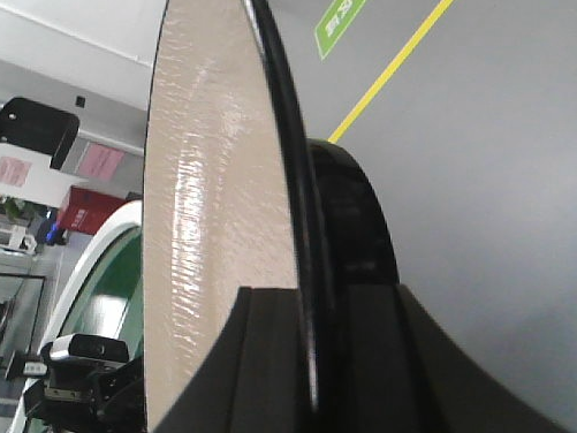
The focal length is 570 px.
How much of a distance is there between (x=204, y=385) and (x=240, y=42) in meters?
0.129

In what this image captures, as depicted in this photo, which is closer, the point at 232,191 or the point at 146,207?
the point at 232,191

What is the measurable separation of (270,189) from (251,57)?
4.3 cm

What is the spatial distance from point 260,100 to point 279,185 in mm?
28

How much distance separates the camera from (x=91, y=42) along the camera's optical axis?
808.3cm

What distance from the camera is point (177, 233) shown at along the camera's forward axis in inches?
10.13

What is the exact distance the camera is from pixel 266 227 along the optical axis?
0.186 metres

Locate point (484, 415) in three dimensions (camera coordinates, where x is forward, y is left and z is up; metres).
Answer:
(0.069, -0.024, -0.024)

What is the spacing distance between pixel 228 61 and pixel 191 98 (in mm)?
36

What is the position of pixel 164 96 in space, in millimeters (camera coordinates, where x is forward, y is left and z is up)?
(238, 52, 51)

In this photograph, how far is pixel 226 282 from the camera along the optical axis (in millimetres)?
222

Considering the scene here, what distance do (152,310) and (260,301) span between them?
0.176 meters

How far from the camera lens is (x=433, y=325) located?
91 millimetres

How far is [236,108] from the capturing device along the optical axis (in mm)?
199

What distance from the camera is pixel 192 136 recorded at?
0.775 ft

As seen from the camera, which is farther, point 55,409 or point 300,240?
point 55,409

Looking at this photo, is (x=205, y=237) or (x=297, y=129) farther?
(x=205, y=237)

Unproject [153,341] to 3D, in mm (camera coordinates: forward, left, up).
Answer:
(261, 60, -55)

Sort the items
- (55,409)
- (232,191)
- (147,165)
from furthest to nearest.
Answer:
(55,409) → (147,165) → (232,191)

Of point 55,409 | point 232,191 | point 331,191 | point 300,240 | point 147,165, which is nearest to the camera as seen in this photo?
point 300,240

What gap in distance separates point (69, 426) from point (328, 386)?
94.6 cm

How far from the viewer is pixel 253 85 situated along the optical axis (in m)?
0.181

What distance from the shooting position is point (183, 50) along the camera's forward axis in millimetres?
217
